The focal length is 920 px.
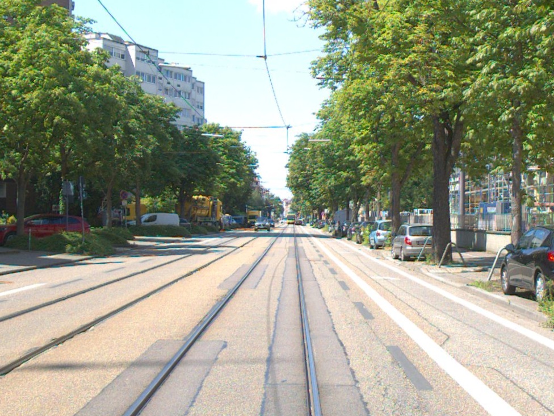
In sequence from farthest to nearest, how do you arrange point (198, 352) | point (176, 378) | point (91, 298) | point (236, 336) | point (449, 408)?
point (91, 298) → point (236, 336) → point (198, 352) → point (176, 378) → point (449, 408)

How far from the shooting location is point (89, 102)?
129ft

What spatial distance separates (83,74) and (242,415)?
34.9 m

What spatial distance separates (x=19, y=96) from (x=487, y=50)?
23.7 meters

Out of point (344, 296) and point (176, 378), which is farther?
point (344, 296)

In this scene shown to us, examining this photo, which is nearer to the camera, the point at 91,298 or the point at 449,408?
the point at 449,408

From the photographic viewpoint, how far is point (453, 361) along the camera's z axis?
995 cm

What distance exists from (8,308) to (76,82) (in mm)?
24683

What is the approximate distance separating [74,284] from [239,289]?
394 cm

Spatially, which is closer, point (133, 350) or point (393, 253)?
point (133, 350)

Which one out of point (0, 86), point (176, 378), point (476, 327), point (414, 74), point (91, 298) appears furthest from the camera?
point (0, 86)

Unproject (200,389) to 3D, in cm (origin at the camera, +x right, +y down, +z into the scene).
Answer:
(-69, 155, 828)

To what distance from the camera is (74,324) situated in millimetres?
13090

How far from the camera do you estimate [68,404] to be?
755cm

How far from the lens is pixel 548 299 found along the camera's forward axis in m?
15.4

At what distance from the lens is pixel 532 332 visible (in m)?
13.1

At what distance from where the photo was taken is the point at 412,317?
14537 millimetres

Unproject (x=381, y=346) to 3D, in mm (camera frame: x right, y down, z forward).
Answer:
(1256, 1592, 11006)

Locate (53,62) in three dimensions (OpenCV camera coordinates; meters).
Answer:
(-9.13, -5.69, 38.03)

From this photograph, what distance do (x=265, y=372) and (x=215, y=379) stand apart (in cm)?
67

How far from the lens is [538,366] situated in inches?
391

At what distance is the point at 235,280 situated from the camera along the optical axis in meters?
22.7

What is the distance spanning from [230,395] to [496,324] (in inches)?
275
